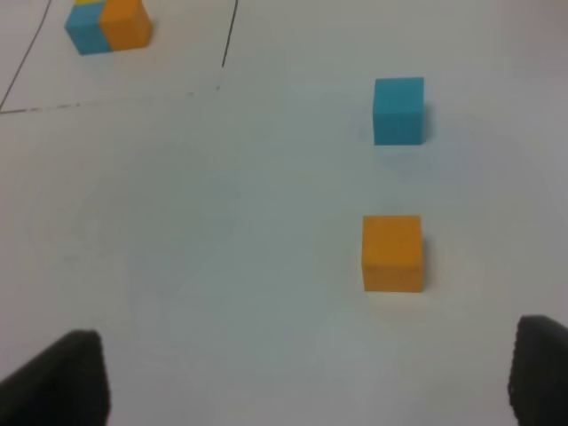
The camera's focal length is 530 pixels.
Query: quick check: the orange cube at pixel (390, 253) or the blue cube at pixel (398, 108) closer to cam?
Result: the orange cube
Query: More than 0.08 m wide: is that true of the blue cube at pixel (398, 108)?
Result: no
